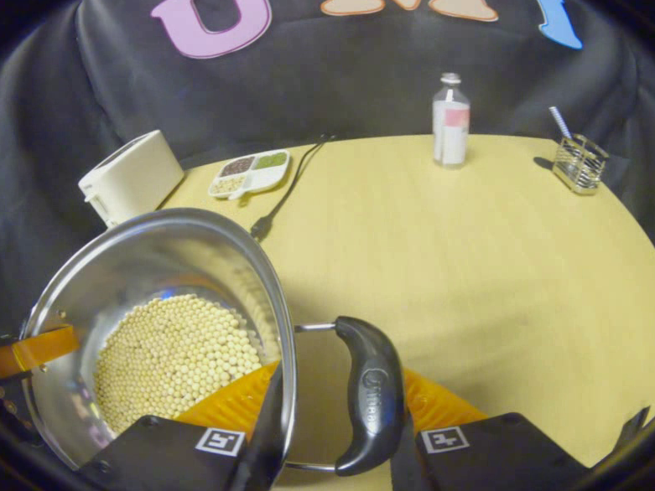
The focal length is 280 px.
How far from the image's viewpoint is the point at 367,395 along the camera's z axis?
8.6 centimetres

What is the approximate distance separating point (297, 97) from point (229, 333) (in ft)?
1.766

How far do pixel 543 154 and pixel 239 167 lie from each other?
26.92 inches

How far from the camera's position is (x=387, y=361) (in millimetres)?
99

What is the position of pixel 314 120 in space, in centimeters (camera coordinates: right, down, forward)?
(-2.8, -31.8, 54.0)

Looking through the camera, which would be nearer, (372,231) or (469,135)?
(372,231)

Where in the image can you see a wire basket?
(579, 163)

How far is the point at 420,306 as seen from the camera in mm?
257

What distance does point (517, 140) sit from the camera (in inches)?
19.57

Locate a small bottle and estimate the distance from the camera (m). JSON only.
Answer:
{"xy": [450, 121], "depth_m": 0.354}

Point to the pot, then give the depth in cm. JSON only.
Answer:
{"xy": [126, 271], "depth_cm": 18.5}

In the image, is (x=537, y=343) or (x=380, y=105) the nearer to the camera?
(x=537, y=343)

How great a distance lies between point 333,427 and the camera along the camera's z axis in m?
0.179

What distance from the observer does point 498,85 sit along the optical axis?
0.402 metres

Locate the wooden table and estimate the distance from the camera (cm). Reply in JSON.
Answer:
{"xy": [503, 262], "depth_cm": 27.3}

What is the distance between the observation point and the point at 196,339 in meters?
0.173

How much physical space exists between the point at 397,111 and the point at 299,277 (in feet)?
1.516

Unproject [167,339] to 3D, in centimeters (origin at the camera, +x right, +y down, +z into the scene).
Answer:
(-12.7, 8.4, 17.3)

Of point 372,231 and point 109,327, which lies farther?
point 372,231

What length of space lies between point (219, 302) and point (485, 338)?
24.5 cm

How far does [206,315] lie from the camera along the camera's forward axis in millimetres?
186
